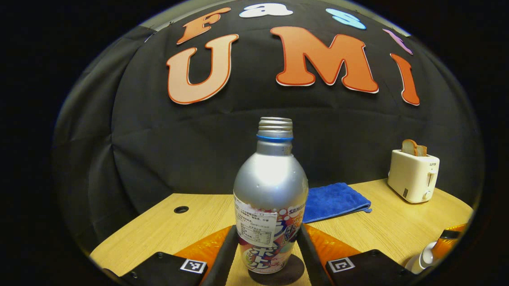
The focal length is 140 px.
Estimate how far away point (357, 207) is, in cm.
30.9
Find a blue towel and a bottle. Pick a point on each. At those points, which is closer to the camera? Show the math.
Blue towel: pixel (333, 200), depth ≈ 36.2 cm
Bottle: pixel (271, 186), depth ≈ 8.6 cm
Comparison: 8.6 < 36.2
Answer: bottle
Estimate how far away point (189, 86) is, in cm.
38.0
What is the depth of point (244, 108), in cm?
40.5
